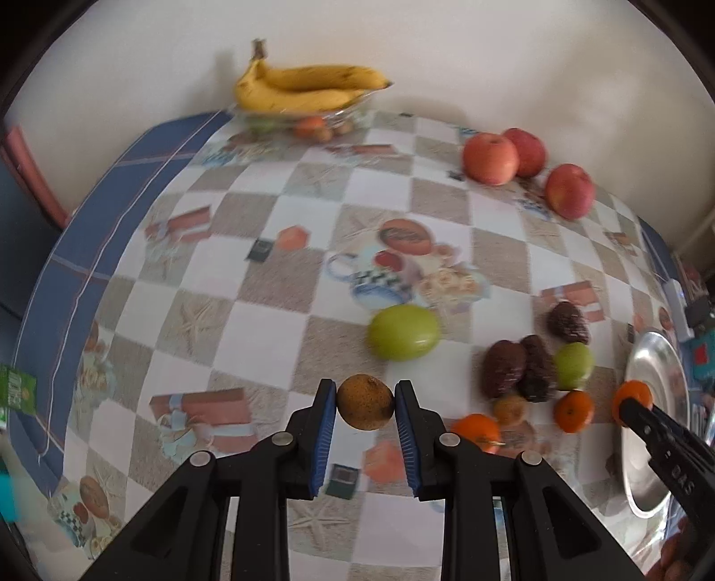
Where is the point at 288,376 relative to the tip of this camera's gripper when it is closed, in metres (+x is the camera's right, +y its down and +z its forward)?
(-0.054, 0.011, 0.063)

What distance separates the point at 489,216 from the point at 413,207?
0.288ft

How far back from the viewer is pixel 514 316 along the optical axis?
225mm

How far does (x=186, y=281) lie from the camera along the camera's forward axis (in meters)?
0.219

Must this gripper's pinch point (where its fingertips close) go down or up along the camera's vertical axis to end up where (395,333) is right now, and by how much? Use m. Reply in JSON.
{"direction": "up", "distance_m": 0.022}

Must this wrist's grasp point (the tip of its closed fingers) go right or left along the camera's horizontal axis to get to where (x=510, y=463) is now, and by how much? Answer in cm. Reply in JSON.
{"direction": "right", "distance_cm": 4.4}

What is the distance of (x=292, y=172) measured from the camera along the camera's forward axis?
279mm

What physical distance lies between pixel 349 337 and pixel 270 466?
0.149 m

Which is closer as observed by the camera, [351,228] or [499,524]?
[499,524]

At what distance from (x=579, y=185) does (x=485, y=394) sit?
0.988 ft

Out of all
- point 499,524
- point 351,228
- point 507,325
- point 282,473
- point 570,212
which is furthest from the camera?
point 570,212

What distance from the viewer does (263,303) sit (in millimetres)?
216

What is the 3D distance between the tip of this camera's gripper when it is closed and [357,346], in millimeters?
77

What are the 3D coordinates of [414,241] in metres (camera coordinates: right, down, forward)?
(0.049, -0.069, 0.248)

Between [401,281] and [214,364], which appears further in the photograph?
[401,281]

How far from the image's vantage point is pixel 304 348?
20.4cm

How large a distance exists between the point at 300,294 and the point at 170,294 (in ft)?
0.428

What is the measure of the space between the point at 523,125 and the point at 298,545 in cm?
61.0

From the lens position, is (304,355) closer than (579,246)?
Yes

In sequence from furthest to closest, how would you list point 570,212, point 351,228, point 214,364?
point 570,212 > point 351,228 > point 214,364

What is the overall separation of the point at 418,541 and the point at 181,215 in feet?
1.273

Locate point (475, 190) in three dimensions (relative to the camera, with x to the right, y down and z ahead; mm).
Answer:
(136, -149, 285)

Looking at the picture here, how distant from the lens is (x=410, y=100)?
0.342 meters

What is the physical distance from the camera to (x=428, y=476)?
0.211ft

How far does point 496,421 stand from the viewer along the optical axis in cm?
18.7

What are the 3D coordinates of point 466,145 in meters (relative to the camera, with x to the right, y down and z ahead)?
(0.129, -0.208, 0.274)

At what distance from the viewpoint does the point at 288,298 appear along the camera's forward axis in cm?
21.9
